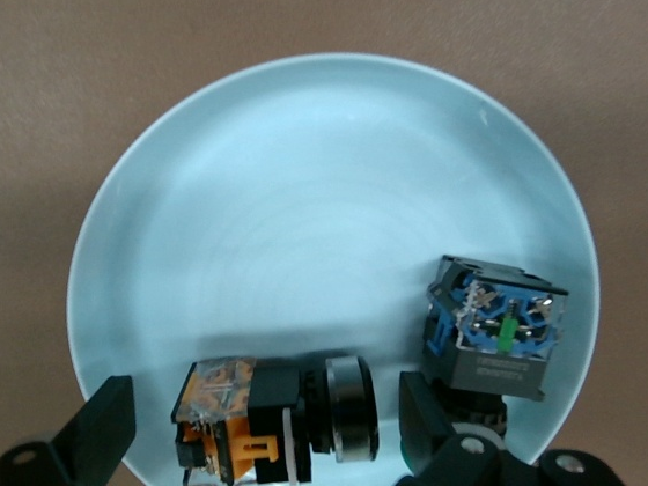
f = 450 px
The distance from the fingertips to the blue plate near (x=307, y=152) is 0.085 m.
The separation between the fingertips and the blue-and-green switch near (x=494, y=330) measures 0.081 m.
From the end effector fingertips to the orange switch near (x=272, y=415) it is 0.022 m.
